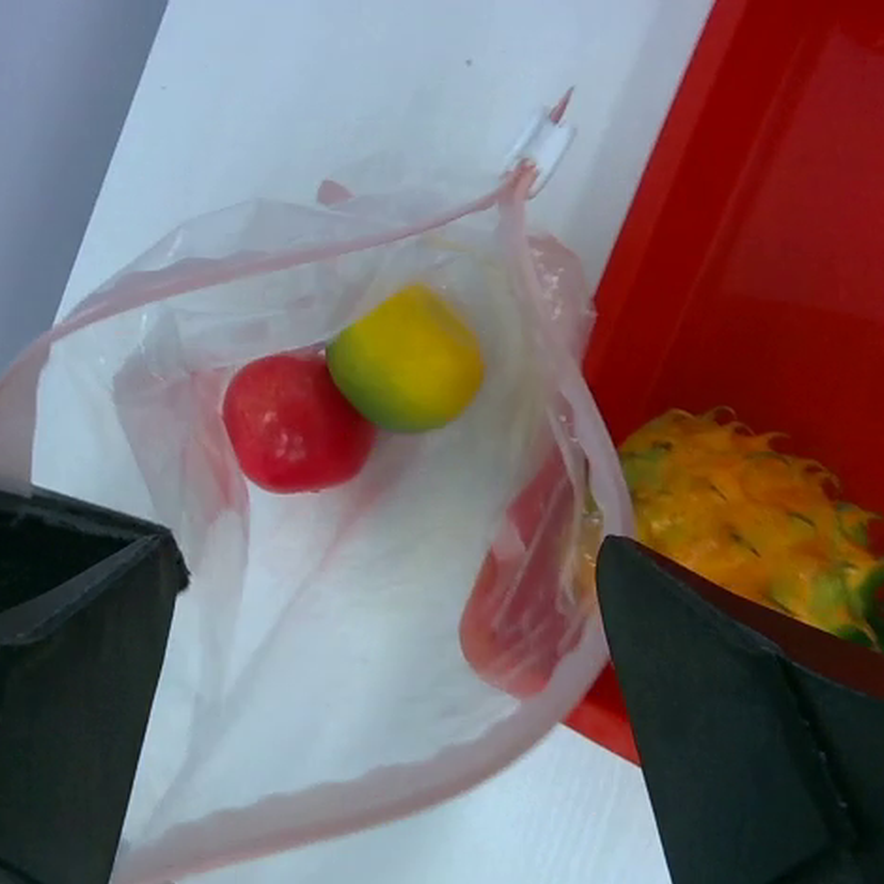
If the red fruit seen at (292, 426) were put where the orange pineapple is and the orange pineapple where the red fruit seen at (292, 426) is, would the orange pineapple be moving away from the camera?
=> yes
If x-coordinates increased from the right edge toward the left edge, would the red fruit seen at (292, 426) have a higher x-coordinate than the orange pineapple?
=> yes
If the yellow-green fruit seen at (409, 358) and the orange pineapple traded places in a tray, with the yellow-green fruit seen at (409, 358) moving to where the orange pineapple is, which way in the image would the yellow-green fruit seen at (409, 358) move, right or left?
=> right
